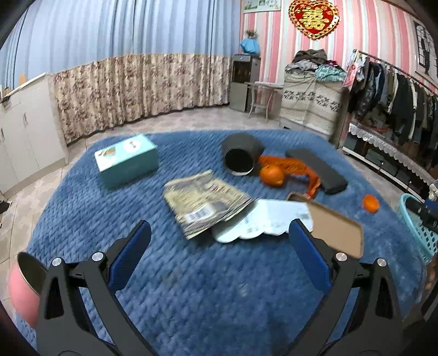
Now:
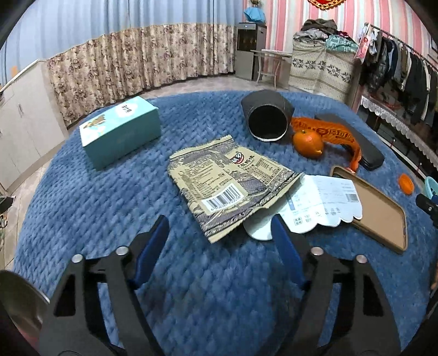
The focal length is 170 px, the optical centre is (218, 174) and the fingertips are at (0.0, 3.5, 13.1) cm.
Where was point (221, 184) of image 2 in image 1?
[199, 204]
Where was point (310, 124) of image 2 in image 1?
[275, 160]
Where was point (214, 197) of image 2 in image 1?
[193, 212]
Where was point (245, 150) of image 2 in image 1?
[219, 182]
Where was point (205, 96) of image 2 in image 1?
[195, 135]
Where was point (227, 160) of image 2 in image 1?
[205, 189]
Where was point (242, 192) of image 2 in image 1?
[212, 210]
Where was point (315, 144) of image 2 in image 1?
[277, 176]
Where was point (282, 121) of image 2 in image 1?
[249, 160]
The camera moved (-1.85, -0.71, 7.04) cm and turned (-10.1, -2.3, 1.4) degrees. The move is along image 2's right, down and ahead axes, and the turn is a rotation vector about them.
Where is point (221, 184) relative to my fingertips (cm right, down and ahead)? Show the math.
Match in image 1: (199, 204)
Lens distortion: too large to triangulate
Depth by eye ~ 14.7 cm
Right of the camera = (x - centre x) * depth / focal length = (221 - 218) * 14.7 / 170 = 0.3 cm
Down from the camera = (y - centre y) * depth / focal length = (184 - 174) * 14.7 / 170 = 0.9 cm
From the fingertips = (right, down, depth) - fingertips = (0.3, 0.9, 14.7) - (0.0, 3.5, 13.1) = (0.3, -2.6, 1.6) cm
Between the fingers? no
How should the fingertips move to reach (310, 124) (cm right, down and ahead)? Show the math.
Match in image 1: (275, 160)
Lens distortion: too large to triangulate
Depth by eye ~ 19.4 cm
Right of the camera ~ 12.2 cm
Down from the camera ~ -6.7 cm
From the fingertips = (right, down, depth) - fingertips = (12.2, -6.7, 19.4) - (0.0, 3.5, 13.1) = (12.2, -10.2, 6.3) cm
Between the fingers? no
